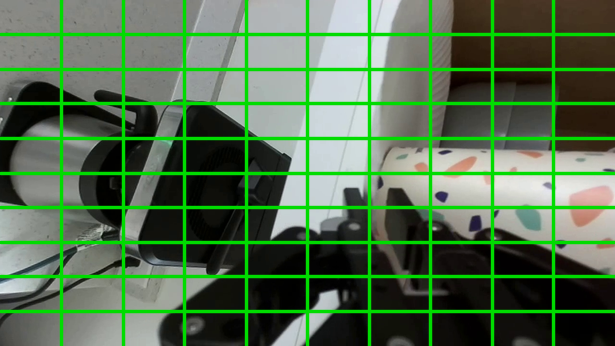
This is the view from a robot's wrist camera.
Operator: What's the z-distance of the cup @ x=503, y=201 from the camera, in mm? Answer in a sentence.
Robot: The photo places the cup @ x=503, y=201 at a depth of 156 millimetres.
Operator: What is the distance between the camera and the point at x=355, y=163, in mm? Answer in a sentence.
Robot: Seen from the camera, the point at x=355, y=163 lies at a depth of 198 millimetres.
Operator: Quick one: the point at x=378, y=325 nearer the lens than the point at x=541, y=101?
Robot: yep
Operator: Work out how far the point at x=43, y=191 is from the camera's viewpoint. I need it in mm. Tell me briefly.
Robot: The depth of the point at x=43, y=191 is 459 millimetres.
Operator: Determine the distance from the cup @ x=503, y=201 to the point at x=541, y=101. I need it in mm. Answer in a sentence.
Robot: The cup @ x=503, y=201 and the point at x=541, y=101 sit about 228 millimetres from each other.
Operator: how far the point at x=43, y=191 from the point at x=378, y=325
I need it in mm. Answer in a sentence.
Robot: Measured point to point, the point at x=43, y=191 and the point at x=378, y=325 are 529 millimetres apart.
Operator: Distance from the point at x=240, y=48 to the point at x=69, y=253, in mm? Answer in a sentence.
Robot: The estimated distance from the point at x=240, y=48 to the point at x=69, y=253 is 485 millimetres.
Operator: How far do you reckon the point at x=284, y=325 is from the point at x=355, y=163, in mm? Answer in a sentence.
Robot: The straight-line distance between the point at x=284, y=325 and the point at x=355, y=163 is 108 millimetres.
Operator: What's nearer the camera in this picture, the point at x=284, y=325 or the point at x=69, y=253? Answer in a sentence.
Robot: Between the point at x=284, y=325 and the point at x=69, y=253, the one closer to the camera is the point at x=284, y=325.
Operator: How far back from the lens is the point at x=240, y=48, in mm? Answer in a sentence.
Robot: The estimated depth of the point at x=240, y=48 from the camera is 726 millimetres.
